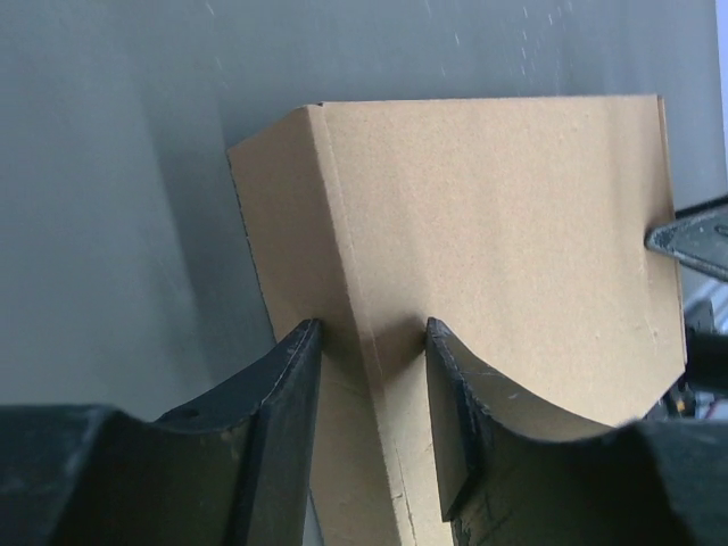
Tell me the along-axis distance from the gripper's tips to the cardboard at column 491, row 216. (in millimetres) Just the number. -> 45
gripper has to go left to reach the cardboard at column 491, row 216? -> no
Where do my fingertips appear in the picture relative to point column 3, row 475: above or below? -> above
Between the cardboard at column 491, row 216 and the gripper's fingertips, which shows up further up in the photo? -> the cardboard at column 491, row 216
